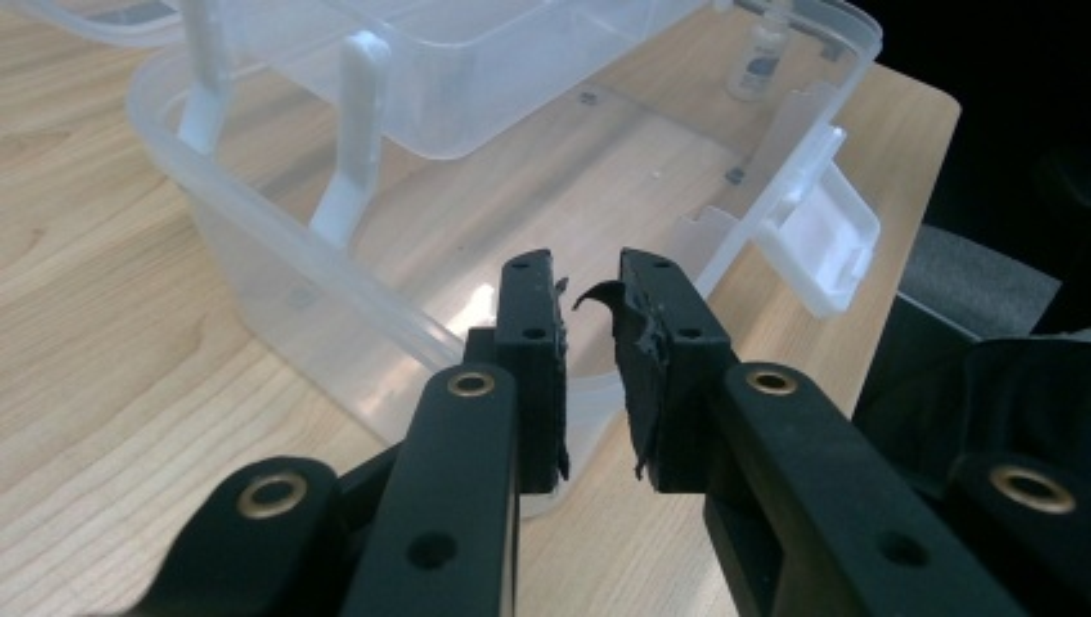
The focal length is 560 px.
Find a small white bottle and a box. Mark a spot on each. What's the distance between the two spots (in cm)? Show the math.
Small white bottle: pixel (755, 68), depth ≈ 36.2 cm
Box: pixel (626, 160), depth ≈ 36.3 cm
Difference in the image plane ≈ 10.4 cm
Depth difference = 36.3 - 36.2 = 0.1 cm
Distance = √(difference in the image plane² + depth difference²) = √(10.4² + 0.1²) = 10.4 cm
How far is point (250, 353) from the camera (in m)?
0.24
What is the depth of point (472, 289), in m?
0.28
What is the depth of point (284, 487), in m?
0.06
